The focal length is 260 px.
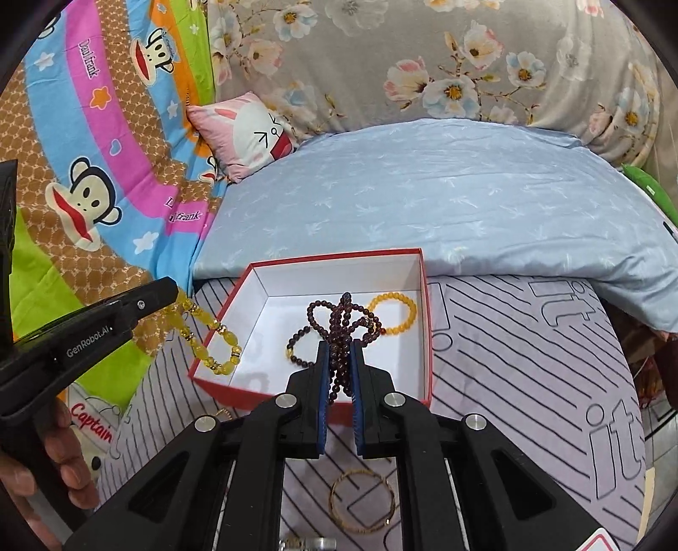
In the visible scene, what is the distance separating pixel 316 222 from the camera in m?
0.452

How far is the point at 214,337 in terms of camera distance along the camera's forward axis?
269 millimetres

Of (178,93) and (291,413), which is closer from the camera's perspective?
(291,413)

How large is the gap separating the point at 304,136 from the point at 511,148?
0.813 m

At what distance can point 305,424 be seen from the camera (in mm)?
69

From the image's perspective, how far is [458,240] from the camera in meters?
0.330

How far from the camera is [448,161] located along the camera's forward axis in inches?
22.48

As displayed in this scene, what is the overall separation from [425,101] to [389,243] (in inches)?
31.54

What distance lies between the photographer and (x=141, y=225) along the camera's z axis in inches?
18.08

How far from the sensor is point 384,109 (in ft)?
2.782

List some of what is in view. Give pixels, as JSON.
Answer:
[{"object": "yellow bracelet", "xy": [208, 339]}, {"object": "purple beads", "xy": [339, 322]}]

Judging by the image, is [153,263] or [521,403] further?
[153,263]

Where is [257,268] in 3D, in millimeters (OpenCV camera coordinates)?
(-116, -23, 354)

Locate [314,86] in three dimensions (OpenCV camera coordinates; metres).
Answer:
(-0.101, -0.768, 0.802)

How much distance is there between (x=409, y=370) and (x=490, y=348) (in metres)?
0.093

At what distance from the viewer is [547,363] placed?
20.4 centimetres

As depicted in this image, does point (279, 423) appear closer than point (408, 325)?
Yes

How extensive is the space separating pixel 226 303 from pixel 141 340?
9.95 inches
